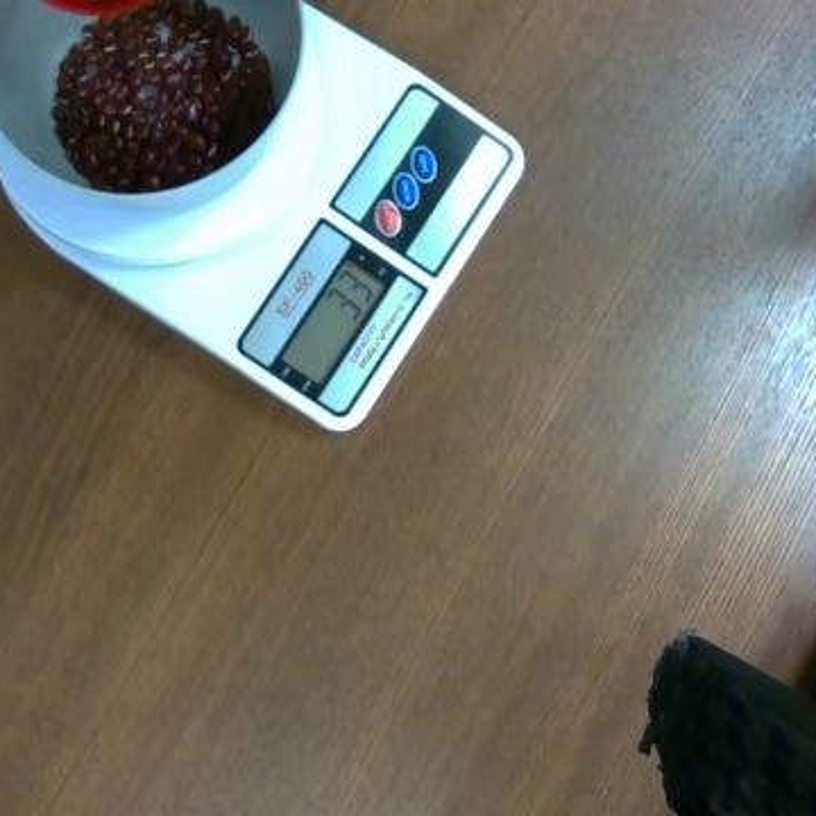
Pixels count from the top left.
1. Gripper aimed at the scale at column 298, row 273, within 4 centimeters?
yes
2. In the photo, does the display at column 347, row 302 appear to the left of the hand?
no
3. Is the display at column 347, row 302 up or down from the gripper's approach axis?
Go down.
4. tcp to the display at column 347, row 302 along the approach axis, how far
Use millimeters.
Something like 233 millimeters.
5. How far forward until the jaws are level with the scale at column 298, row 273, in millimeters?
Approximately 236 millimeters.
